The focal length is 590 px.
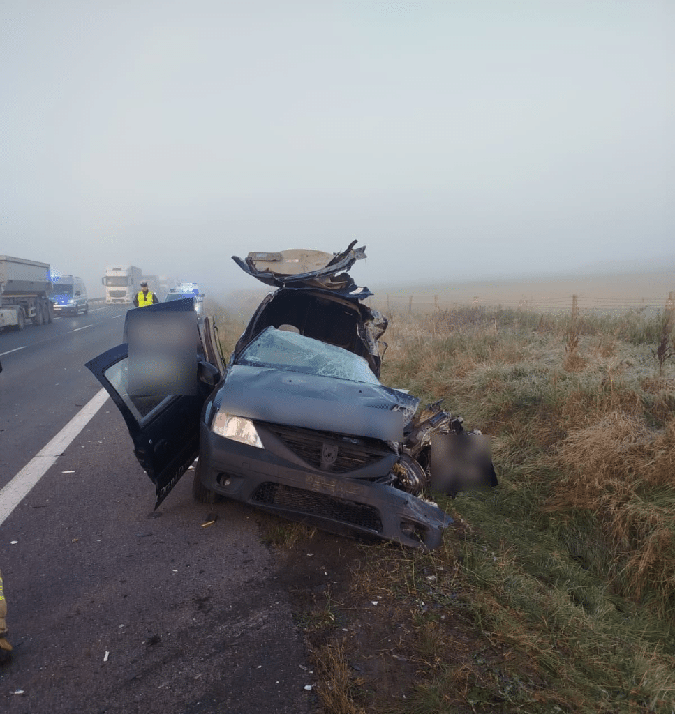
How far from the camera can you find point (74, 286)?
3619 centimetres

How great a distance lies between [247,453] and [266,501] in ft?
1.14

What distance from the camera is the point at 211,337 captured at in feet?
20.4

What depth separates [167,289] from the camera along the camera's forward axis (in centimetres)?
6494

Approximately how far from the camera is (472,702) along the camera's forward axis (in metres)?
2.43

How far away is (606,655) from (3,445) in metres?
5.86

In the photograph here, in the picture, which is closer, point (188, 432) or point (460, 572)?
point (460, 572)

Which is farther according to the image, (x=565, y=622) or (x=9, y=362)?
(x=9, y=362)

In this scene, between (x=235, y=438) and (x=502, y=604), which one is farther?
(x=235, y=438)

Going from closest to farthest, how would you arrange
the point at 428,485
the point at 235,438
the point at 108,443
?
the point at 235,438 < the point at 428,485 < the point at 108,443

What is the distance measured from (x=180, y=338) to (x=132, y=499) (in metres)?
1.38

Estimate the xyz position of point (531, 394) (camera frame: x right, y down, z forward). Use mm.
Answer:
(2344, 451, 7152)

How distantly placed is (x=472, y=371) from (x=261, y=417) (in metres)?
5.43

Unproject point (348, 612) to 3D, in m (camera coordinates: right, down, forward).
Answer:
(0.06, 1.36, 3.15)

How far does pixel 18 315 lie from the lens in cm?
2261

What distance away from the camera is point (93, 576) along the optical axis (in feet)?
11.5

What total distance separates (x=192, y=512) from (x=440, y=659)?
237cm

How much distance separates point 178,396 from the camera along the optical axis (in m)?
4.61

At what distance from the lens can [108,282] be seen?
156ft

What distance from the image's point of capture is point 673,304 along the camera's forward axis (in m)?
11.8

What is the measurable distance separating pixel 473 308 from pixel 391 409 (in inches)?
678

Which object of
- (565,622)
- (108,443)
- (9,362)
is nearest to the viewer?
(565,622)

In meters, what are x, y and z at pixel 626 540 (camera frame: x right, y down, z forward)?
(2.31, 1.47, 4.74)
